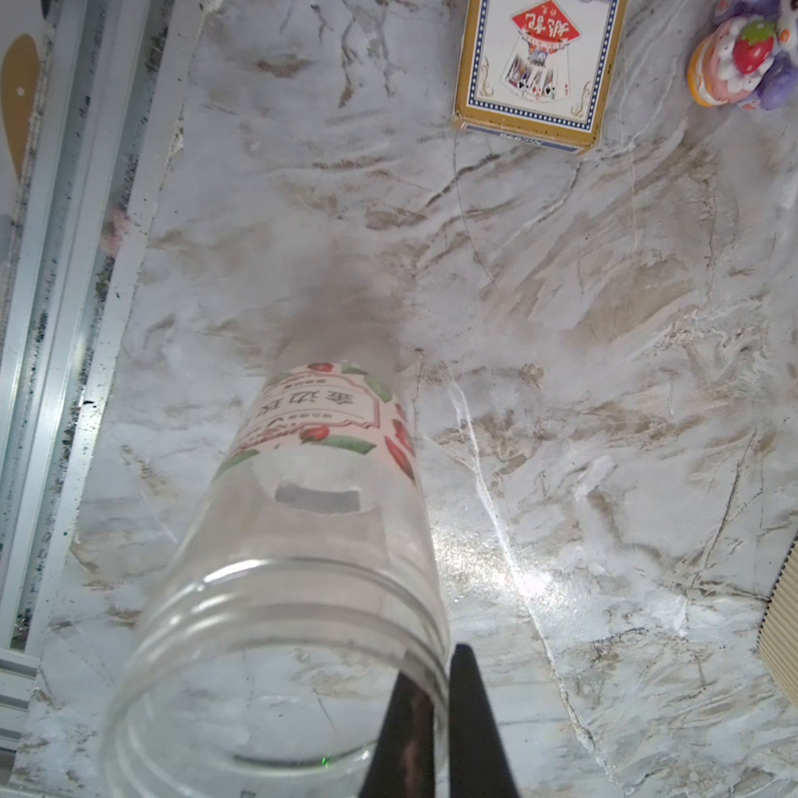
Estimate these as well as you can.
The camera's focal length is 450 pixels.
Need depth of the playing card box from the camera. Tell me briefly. The depth is 173 mm.
